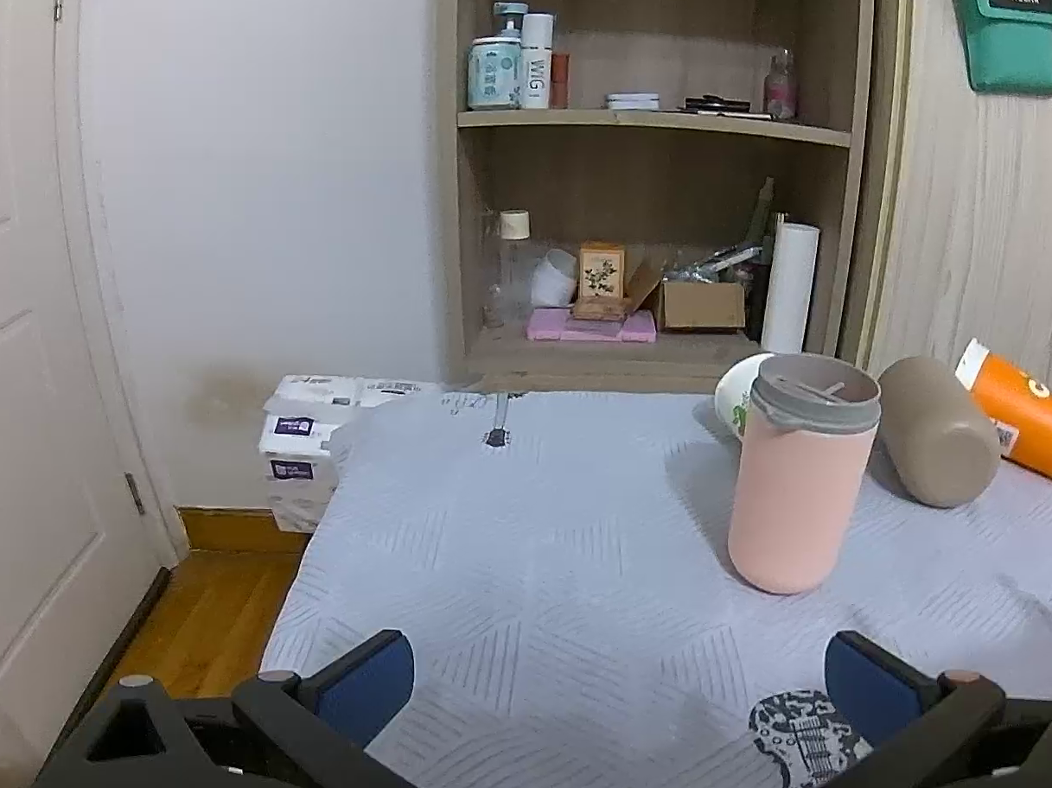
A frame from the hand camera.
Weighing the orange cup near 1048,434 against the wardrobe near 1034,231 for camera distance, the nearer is the orange cup.
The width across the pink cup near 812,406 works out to 5.9 centimeters.
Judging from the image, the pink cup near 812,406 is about 12.3 centimeters long.
